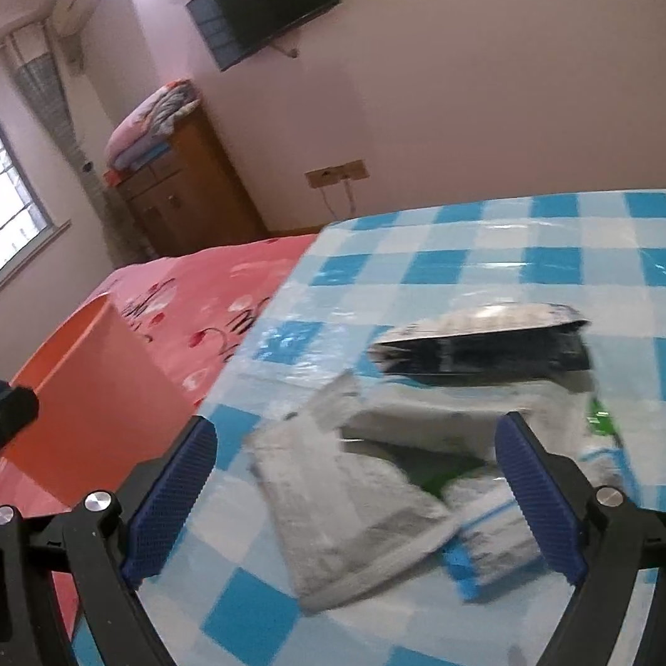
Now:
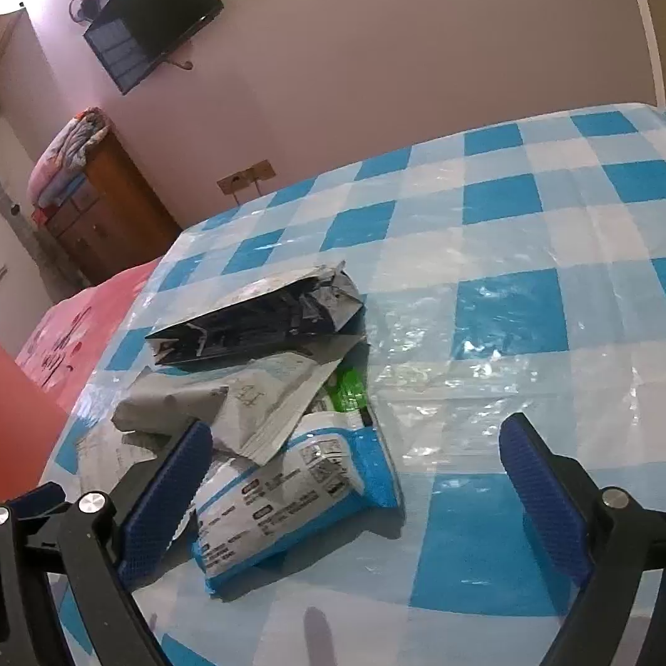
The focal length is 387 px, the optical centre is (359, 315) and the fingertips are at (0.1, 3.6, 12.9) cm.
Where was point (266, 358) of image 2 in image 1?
[529, 383]
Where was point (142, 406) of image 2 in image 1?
[403, 418]
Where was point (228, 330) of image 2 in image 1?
[479, 350]
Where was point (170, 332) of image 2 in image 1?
[410, 343]
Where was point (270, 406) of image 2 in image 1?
[561, 429]
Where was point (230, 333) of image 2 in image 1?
[482, 355]
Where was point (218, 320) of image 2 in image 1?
[474, 341]
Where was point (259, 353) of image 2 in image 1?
[517, 378]
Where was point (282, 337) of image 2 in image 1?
[543, 366]
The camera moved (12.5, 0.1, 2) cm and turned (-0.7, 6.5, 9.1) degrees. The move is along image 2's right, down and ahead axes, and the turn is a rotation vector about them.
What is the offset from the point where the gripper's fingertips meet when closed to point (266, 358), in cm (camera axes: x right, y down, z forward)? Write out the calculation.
Match in image 1: (529, 383)
Lens distortion: too large to triangulate
Depth ≈ 19.4 cm
Right of the camera = (x - centre x) * depth / focal length = (266 - 359) * 19.4 / 387 = -4.7 cm
Down from the camera = (y - centre y) * depth / focal length = (358 - 315) * 19.4 / 387 = 2.2 cm
Offset = (right, down, depth) - fingertips = (-4.7, 2.2, 19.4) - (0.1, 3.6, 12.9) = (-4.8, -1.4, 6.5) cm
If I closed now, would that point be between the fingertips? no
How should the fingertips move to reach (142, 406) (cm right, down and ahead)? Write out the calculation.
Match in image 1: (403, 418)
Lens distortion: too large to triangulate
Depth ≈ 17.9 cm
Right of the camera ≈ -11.6 cm
Down from the camera ≈ 4.8 cm
Offset = (right, down, depth) - fingertips = (-11.6, 4.8, 17.9) - (0.1, 3.6, 12.9) = (-11.7, 1.2, 5.0) cm
If I closed now, would that point be between the fingertips? no
